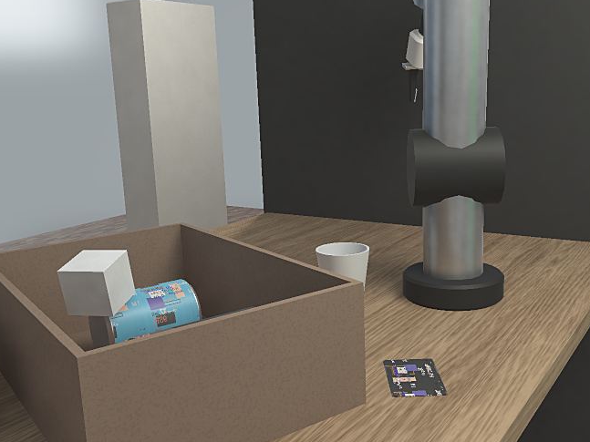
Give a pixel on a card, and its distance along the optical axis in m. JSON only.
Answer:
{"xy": [413, 378], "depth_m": 0.677}

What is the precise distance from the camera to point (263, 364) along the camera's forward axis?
0.556 meters

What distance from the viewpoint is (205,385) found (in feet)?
1.729

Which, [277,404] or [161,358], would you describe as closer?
[161,358]

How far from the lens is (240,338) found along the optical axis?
53.9 centimetres

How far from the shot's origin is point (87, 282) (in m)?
0.684

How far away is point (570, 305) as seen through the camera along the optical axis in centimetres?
86.9

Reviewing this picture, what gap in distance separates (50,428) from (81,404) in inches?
4.86

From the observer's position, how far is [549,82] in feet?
3.865

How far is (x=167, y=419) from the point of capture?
0.512 meters

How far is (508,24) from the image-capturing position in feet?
3.934

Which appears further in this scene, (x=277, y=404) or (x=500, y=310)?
(x=500, y=310)

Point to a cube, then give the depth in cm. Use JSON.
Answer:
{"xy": [97, 282], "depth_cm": 68.1}

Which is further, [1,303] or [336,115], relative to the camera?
[336,115]

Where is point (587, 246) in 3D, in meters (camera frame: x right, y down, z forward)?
(0.517, 0.045, 1.161)

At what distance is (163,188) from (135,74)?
1.437ft

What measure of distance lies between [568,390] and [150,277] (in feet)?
2.780

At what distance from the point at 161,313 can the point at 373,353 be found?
0.241 metres

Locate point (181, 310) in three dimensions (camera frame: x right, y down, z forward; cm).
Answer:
(-12.9, 10.1, 75.8)
